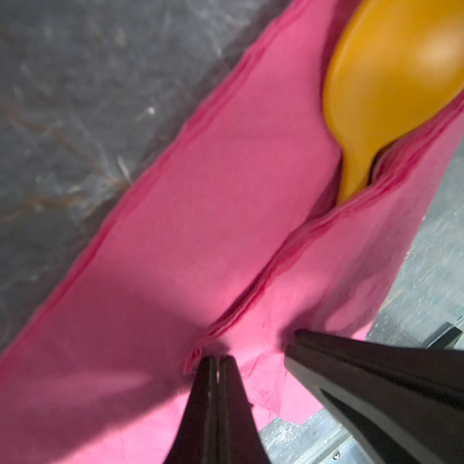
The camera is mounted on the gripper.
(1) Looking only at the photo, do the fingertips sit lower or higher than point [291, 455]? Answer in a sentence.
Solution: The fingertips are higher in the photo.
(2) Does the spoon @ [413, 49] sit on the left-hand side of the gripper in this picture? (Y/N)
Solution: N
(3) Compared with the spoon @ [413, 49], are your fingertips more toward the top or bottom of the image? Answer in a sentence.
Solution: The fingertips are closer to the bottom edge than the spoon @ [413, 49].
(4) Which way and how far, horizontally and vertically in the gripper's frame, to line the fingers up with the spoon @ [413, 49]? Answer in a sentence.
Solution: Aligning the claw with the spoon @ [413, 49] in the gripper's own frame takes 4.7 cm right and 9.5 cm up.
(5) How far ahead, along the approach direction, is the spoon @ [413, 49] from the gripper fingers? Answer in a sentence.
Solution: Measured along the approach axis, the fingertips are short of the spoon @ [413, 49] by 0.9 cm.
